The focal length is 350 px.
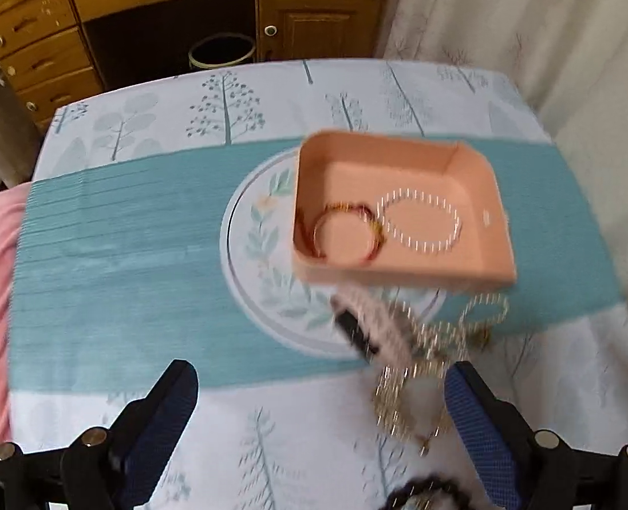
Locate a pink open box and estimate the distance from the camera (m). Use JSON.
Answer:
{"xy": [434, 273], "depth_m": 0.246}

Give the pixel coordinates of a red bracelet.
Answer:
(348, 228)

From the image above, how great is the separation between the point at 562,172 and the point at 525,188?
9.0 centimetres

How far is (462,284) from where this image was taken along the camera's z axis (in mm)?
263

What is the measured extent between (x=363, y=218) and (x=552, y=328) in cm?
21.4

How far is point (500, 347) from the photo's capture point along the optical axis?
10.60 inches

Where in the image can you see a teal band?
(119, 273)

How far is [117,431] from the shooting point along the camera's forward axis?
6.9 centimetres

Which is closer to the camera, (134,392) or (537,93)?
(134,392)

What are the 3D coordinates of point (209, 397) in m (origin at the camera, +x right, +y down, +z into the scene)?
(-0.078, 0.105, 0.239)

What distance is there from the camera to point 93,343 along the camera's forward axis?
0.246m

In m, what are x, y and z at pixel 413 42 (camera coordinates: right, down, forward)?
(0.230, -0.501, 0.693)

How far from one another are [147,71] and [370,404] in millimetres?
1334

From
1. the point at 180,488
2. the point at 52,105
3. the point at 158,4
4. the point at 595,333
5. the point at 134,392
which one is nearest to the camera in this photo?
the point at 180,488

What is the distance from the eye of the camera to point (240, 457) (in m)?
0.223

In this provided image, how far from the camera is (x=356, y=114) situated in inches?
14.46

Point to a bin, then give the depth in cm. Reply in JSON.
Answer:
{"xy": [222, 50], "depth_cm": 110.3}

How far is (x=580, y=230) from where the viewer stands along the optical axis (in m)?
0.332

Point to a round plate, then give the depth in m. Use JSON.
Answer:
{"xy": [251, 250], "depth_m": 0.291}

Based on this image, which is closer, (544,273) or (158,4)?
(544,273)

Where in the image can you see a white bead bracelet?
(422, 222)

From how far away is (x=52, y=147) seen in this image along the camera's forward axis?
12.95 inches

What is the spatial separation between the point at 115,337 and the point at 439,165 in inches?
13.12
